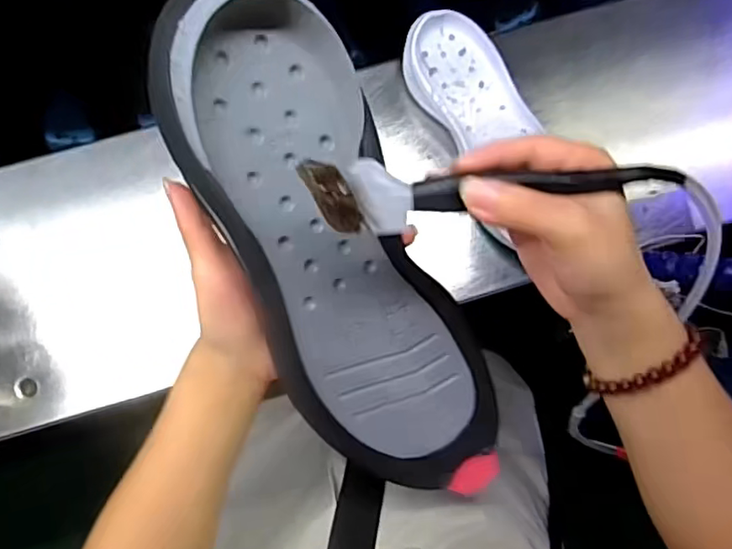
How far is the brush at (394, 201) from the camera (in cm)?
28.0
